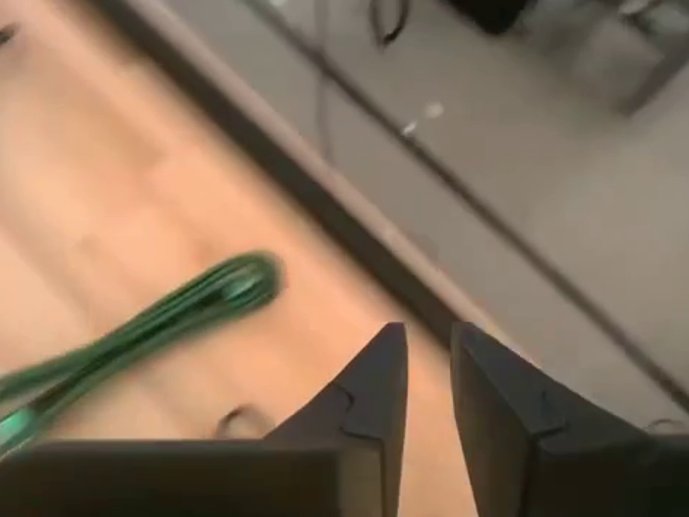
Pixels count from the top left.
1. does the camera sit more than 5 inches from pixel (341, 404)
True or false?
False
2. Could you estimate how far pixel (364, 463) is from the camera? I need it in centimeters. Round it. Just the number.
3
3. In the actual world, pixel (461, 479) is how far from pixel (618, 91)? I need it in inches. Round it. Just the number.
103
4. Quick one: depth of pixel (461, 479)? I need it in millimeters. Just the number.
259
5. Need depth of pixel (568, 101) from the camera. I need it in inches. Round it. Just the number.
84
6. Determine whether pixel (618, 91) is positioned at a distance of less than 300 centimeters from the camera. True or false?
True
